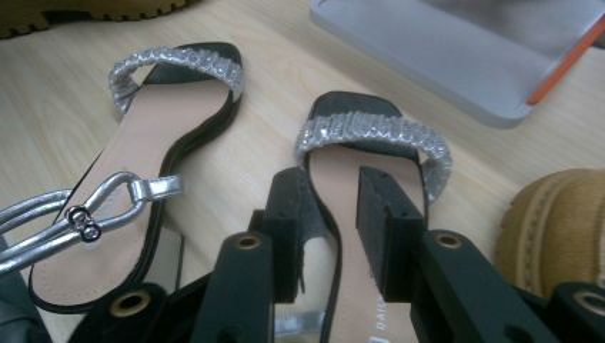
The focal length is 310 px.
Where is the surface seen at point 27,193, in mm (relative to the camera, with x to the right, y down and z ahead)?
(-197, 16, 221)

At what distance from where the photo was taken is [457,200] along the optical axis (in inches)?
8.50

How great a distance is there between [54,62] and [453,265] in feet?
1.245

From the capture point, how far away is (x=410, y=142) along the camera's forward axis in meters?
0.180

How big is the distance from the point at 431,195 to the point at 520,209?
49 millimetres

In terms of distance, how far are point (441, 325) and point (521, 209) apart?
0.153 meters

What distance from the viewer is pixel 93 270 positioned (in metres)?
0.139

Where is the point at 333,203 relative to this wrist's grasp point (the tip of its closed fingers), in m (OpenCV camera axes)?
(0.011, 0.014, 0.085)

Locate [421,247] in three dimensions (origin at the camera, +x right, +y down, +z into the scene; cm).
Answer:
(2.7, 1.7, 7.1)

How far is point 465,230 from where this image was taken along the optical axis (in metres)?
0.204

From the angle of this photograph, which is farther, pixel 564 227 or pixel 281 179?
pixel 564 227

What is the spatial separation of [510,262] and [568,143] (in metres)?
0.137

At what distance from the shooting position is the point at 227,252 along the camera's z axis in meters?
0.066

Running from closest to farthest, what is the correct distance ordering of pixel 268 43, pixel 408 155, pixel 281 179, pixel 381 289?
pixel 381 289
pixel 281 179
pixel 408 155
pixel 268 43

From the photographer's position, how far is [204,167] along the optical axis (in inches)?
9.13

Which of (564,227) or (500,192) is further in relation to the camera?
(500,192)

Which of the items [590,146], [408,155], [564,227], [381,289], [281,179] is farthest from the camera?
[590,146]

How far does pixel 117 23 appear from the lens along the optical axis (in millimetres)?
333

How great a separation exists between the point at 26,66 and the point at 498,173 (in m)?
0.426

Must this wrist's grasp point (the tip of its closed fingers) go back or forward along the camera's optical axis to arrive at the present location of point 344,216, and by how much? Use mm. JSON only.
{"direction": "forward", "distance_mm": 77}

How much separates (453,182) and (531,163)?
0.065 m

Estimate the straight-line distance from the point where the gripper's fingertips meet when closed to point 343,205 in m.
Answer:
0.088

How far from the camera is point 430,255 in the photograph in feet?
0.217

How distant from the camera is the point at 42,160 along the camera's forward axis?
0.236 m

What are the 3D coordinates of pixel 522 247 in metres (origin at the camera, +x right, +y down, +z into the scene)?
(0.119, 0.041, 0.165)

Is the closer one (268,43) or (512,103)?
(512,103)

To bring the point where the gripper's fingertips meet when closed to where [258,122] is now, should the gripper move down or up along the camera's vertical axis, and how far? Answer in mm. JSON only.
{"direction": "up", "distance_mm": 47}
